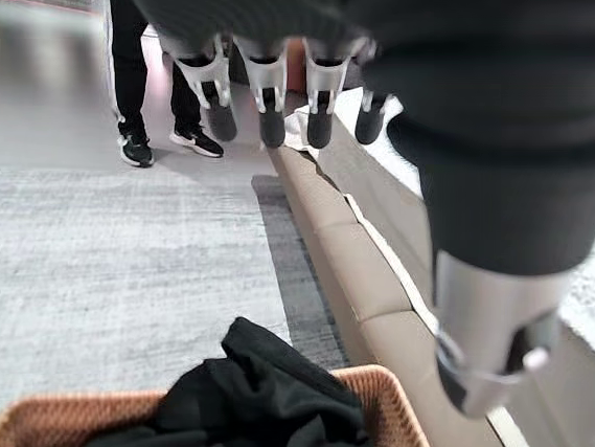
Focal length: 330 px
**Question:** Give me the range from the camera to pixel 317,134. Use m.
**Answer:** 0.186

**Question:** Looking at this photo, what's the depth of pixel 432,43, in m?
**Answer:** 0.052

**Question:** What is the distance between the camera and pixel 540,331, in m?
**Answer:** 0.064

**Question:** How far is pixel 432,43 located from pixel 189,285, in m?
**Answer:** 0.792

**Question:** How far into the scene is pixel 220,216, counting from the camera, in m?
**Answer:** 1.023

